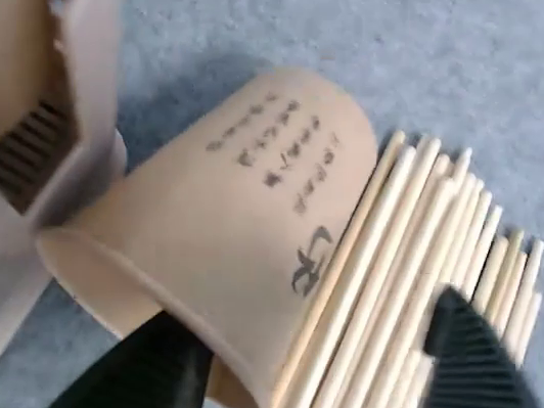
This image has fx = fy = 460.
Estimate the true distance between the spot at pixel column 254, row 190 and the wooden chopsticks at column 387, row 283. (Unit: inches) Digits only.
3.7
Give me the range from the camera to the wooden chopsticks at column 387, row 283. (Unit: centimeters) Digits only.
18.9
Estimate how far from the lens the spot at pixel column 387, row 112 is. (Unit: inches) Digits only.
8.4
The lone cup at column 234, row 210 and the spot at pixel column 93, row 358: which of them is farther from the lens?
spot at pixel column 93, row 358
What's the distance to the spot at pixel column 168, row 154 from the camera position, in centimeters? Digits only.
12.4
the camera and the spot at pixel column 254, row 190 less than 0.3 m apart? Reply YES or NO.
YES
